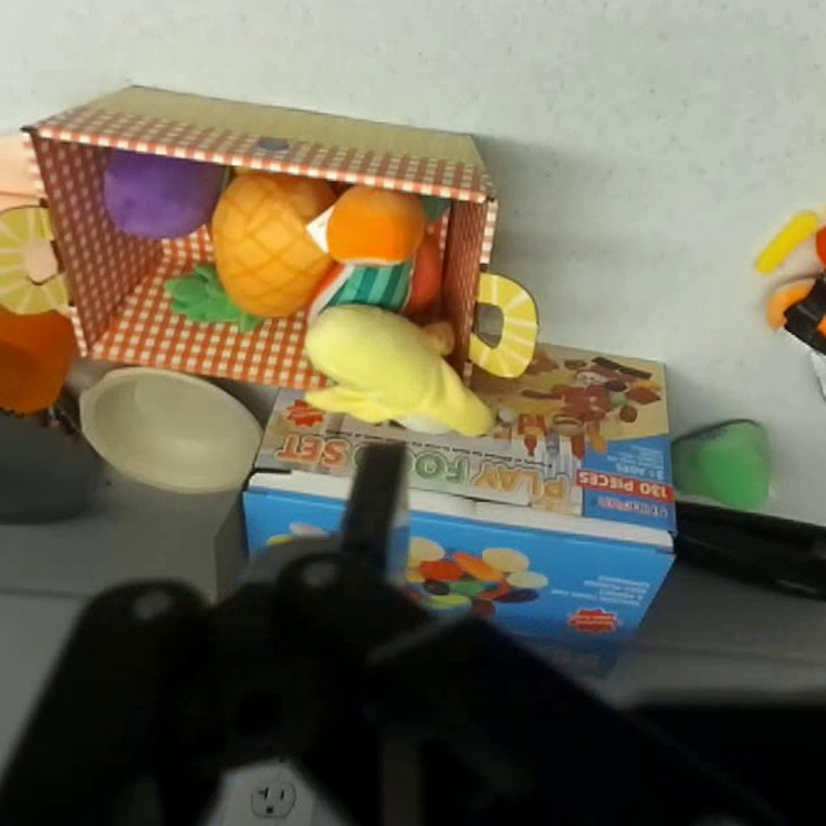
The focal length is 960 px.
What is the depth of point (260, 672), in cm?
11.3
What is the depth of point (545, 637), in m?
0.718
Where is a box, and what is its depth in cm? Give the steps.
Location: (541, 497)
Edges: (280, 393), (670, 535)
Size in pixels = √((670 - 280)² + (535 - 393)²) = 415 px
True size ≈ 27.7 cm
Distance = focal length · true size / size in pixels = 960 · 27.7 / 415 = 64.1 cm
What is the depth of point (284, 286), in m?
0.583
